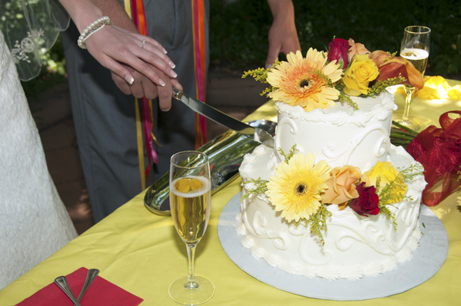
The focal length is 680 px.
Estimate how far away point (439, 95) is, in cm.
153.2
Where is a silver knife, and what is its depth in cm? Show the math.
Pixel: (224, 119)
Edge pixels: (173, 93), (273, 143)
Span in pixels = √((273 − 173)² + (143 − 93)²) = 112 px
Physical span ≈ 19.1 cm
Distance = focal length × physical span ÷ span in pixels = 680 × 19.1 ÷ 112 = 116.0 cm
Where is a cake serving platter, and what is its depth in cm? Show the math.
Pixel: (339, 287)
Edge pixels: (227, 255), (439, 268)
Span in pixels = √((439 − 227)² + (268 − 255)²) = 212 px
Physical span ≈ 30.5 cm
Distance = focal length × physical span ÷ span in pixels = 680 × 30.5 ÷ 212 = 97.8 cm
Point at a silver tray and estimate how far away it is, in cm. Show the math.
Pixel: (219, 166)
Edge pixels: (147, 207), (274, 123)
Span in pixels = √((274 − 147)² + (207 − 123)²) = 152 px
Physical span ≈ 27.4 cm
Distance = focal length × physical span ÷ span in pixels = 680 × 27.4 ÷ 152 = 122.6 cm
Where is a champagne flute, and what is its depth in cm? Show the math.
Pixel: (417, 59)
Edge pixels: (408, 126), (418, 25)
Span in pixels = √((418 − 408)² + (126 − 25)²) = 101 px
Physical span ≈ 20.6 cm
Distance = focal length × physical span ÷ span in pixels = 680 × 20.6 ÷ 101 = 138.7 cm
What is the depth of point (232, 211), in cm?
110.2
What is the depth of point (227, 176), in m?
1.187
